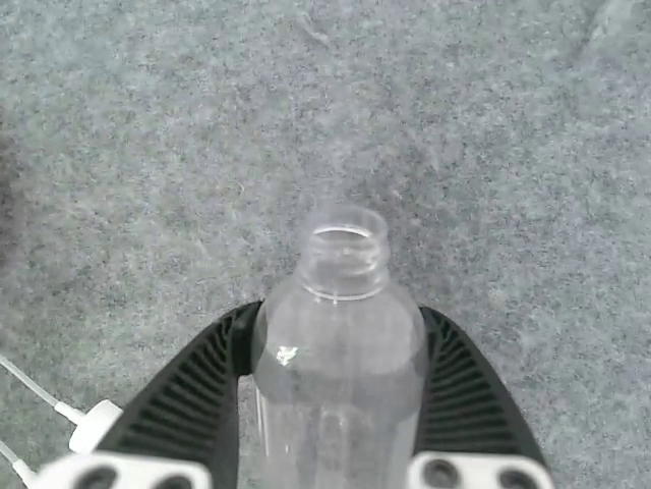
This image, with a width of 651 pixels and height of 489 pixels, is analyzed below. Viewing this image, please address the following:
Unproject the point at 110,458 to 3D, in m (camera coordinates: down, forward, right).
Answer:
(0.035, 0.076, -0.037)

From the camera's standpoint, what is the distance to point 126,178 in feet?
0.81

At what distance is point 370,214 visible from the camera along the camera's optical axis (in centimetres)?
23.7

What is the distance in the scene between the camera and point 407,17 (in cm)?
27.4

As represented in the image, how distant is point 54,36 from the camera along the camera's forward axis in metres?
0.27

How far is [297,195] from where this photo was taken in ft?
0.80

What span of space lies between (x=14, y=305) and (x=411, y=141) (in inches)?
8.72

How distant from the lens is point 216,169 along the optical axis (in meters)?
0.25

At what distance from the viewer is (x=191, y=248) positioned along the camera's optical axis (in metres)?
0.24

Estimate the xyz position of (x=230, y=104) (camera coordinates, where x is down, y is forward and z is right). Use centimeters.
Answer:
(-7.9, 25.8, -5.9)

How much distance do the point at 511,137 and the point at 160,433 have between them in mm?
233

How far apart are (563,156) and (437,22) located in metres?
0.11

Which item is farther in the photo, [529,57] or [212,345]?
[529,57]

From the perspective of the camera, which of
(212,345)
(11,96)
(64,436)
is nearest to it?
(212,345)

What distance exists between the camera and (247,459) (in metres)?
0.20

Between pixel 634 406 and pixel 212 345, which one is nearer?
pixel 212 345

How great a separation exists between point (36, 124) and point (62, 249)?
0.07 m
